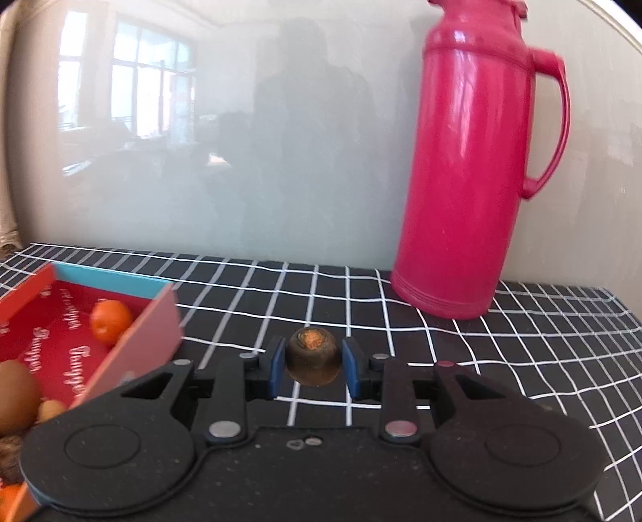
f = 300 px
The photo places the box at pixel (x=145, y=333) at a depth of 17.7 centimeters.
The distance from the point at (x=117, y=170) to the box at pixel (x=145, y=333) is 35.5 centimeters.
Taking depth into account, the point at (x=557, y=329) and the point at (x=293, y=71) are 46.5 centimeters apart.
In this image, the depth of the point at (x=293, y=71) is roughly 31.5 centimeters.
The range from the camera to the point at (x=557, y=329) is 27.8 centimeters.
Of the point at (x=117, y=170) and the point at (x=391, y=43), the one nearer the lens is the point at (x=391, y=43).
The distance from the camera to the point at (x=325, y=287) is 34.1 centimeters.
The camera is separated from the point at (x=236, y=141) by 36.1 centimeters.
